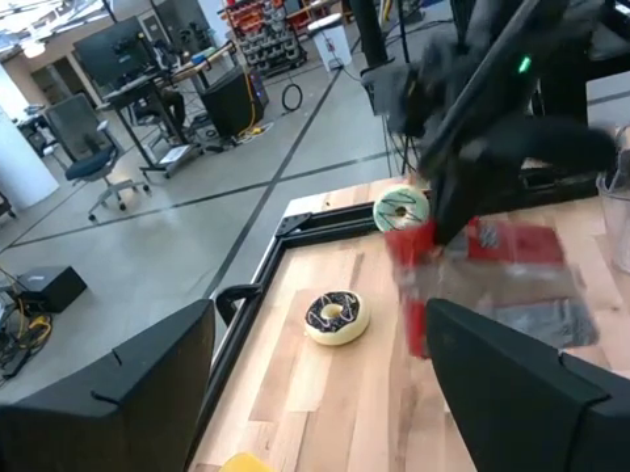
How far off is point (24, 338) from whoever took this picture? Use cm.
272.7

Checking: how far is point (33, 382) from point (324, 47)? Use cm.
498.5

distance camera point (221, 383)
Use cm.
54.7

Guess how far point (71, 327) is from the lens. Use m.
2.708

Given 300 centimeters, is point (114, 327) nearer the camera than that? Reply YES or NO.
YES

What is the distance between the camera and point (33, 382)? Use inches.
91.6

